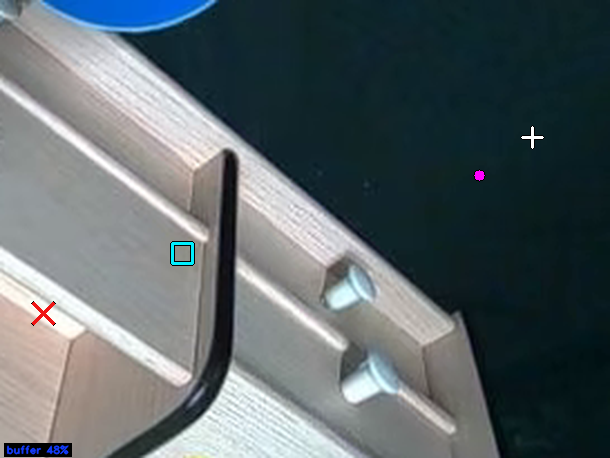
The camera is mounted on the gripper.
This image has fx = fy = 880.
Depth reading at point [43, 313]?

9.8 in

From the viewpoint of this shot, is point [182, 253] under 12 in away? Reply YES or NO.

YES

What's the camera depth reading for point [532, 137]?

10.6 in

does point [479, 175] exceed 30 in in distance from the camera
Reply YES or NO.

NO

